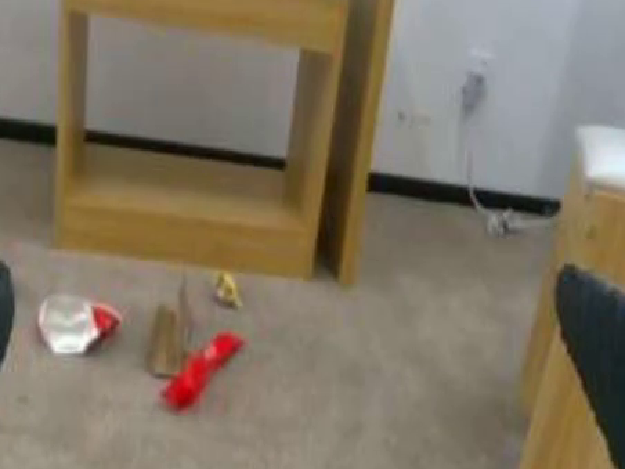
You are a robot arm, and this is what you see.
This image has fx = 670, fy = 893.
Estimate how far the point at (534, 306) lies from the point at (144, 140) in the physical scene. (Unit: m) I get 1.14 meters.
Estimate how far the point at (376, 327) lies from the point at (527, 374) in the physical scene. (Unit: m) I get 0.30 meters.
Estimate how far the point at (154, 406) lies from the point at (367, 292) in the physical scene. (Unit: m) I get 0.64 meters.
